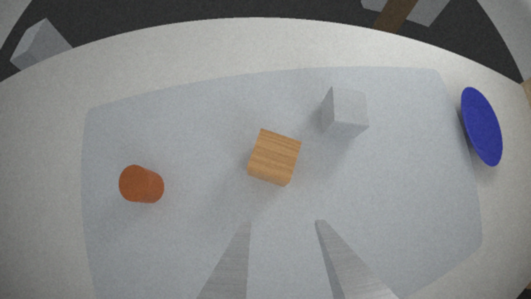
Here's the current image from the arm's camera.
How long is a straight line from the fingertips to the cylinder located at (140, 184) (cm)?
15.2 cm
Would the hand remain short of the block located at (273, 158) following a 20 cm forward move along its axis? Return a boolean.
false
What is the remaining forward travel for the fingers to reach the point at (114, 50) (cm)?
23.1 cm
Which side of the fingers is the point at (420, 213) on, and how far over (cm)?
right by 20.1 cm
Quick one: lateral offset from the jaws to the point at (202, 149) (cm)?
left by 8.2 cm
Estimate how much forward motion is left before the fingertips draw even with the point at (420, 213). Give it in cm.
8.9 cm
